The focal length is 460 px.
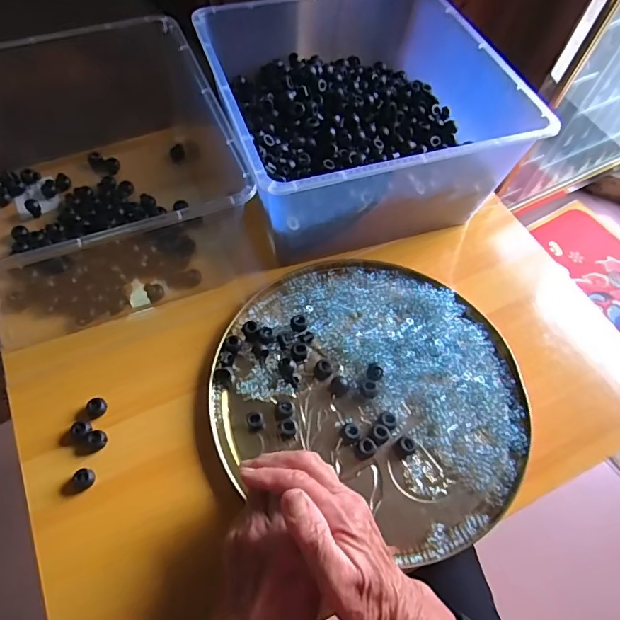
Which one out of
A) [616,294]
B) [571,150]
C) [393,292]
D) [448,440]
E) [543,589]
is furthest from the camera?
[616,294]

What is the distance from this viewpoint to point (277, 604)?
0.958 ft

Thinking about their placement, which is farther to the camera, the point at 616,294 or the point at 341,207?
the point at 616,294

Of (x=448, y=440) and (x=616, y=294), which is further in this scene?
(x=616, y=294)

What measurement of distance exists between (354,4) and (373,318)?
1.417 feet

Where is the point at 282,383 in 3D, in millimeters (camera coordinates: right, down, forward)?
(-27, 71, 439)

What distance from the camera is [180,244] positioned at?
1.678 ft

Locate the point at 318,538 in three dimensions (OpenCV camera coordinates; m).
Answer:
(0.005, 0.143, 0.283)

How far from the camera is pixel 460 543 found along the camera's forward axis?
1.258 ft

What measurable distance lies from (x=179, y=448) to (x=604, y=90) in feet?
3.258

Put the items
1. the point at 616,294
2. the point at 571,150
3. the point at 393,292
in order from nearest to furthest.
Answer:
1. the point at 393,292
2. the point at 571,150
3. the point at 616,294

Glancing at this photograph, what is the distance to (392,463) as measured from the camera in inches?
16.39

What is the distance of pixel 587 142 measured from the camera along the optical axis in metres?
1.045

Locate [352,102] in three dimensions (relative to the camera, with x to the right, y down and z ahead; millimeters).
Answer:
(49, -242, 545)

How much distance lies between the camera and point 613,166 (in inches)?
51.29

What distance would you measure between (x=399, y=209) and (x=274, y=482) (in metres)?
0.312

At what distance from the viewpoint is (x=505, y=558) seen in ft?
2.802

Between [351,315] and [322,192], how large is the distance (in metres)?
0.128

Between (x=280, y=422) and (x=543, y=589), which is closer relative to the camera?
(x=280, y=422)

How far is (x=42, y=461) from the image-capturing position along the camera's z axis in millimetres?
387

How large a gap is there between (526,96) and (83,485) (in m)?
0.561

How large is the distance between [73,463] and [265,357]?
19.7cm

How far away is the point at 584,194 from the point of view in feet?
4.447
